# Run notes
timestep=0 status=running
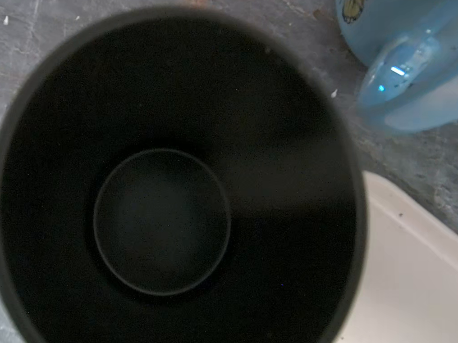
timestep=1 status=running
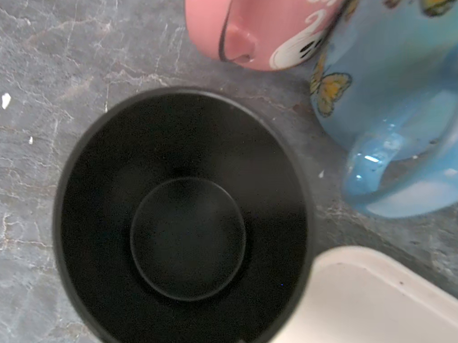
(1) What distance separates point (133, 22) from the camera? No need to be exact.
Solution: 214 mm
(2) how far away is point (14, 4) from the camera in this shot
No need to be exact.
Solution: 208 mm
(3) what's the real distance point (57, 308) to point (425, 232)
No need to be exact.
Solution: 223 mm
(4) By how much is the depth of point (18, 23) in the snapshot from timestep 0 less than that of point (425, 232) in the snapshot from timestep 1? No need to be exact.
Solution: 38 mm
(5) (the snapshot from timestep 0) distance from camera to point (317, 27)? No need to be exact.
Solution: 188 mm
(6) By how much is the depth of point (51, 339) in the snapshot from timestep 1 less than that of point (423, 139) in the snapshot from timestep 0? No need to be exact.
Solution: 35 mm
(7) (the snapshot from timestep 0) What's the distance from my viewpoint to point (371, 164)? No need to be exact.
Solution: 187 mm
